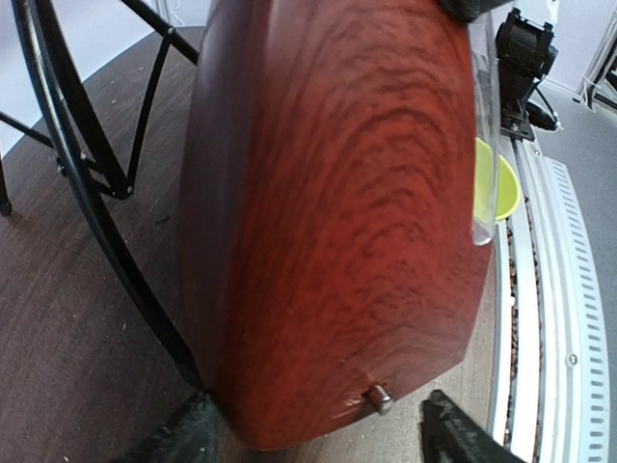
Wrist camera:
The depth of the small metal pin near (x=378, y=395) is 9.7 centimetres.
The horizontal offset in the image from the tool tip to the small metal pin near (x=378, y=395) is 1.9 centimetres to the right.
